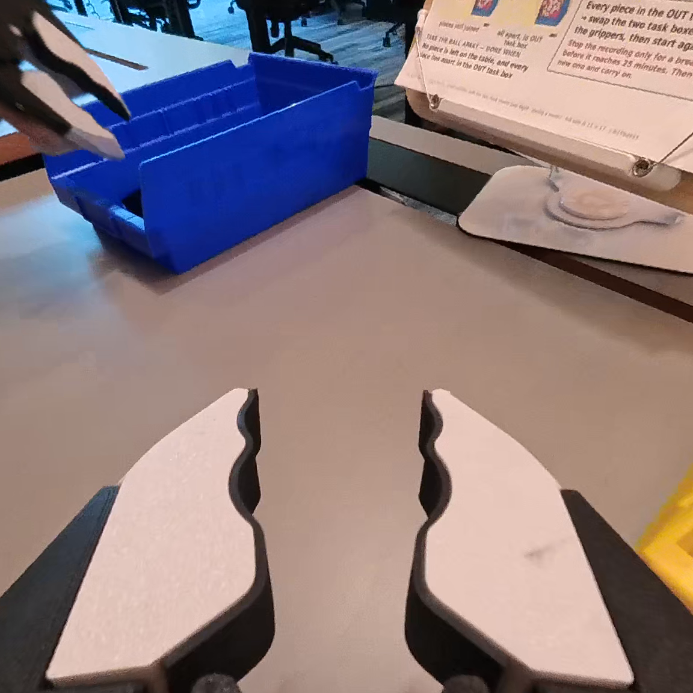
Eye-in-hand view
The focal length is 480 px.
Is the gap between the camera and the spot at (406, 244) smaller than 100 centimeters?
Yes
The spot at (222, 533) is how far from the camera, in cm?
Roughly 7.8 centimeters
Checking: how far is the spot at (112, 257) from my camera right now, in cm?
Roughly 50.8 centimeters
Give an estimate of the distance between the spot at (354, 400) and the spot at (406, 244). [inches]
Roughly 8.3 inches
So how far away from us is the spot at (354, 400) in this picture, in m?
Roughly 0.328 meters
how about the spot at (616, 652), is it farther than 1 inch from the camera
Yes
